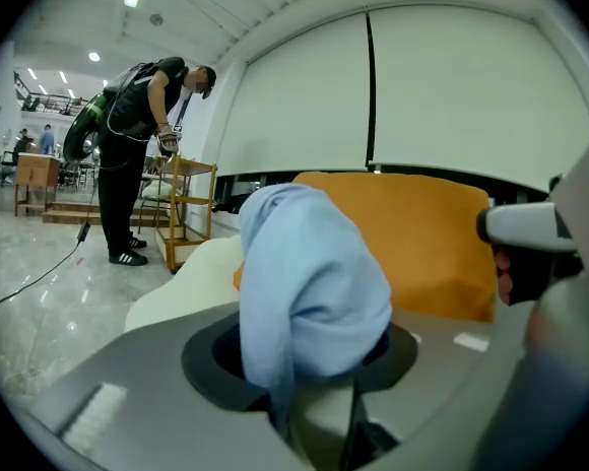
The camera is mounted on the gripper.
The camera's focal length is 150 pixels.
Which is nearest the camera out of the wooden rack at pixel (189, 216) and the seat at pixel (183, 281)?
seat
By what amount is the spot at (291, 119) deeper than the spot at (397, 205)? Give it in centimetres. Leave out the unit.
77.2
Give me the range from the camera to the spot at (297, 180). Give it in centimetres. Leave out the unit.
45.1
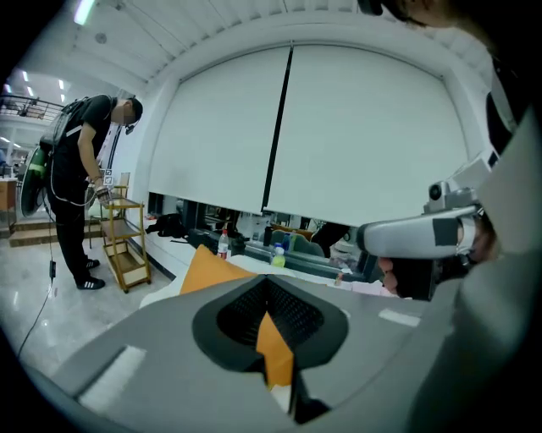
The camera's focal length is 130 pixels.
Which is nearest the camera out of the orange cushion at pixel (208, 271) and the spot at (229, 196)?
orange cushion at pixel (208, 271)
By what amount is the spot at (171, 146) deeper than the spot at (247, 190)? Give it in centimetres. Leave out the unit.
29.8
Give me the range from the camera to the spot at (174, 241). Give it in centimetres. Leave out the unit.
98.3
